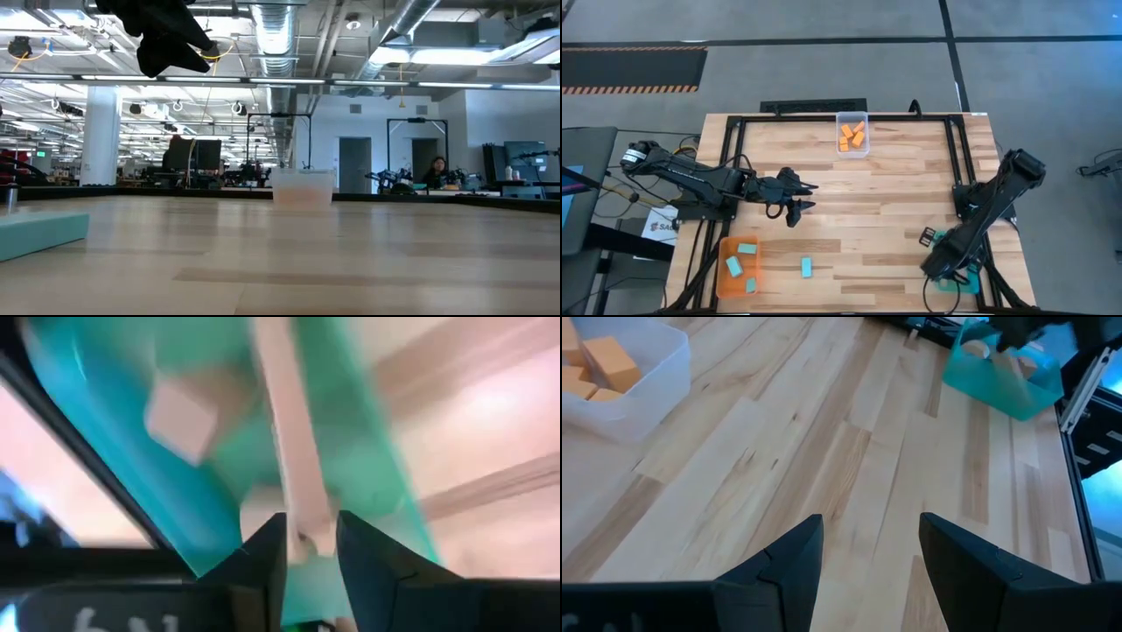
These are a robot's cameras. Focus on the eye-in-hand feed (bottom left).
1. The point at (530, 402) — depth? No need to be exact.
Roughly 14 cm from the viewpoint.
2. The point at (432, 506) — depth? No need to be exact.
Roughly 18 cm from the viewpoint.
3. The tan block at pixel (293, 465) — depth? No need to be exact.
Roughly 11 cm from the viewpoint.
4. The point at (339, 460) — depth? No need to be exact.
Roughly 18 cm from the viewpoint.
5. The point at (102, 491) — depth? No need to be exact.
Roughly 24 cm from the viewpoint.
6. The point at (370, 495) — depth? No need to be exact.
Roughly 19 cm from the viewpoint.
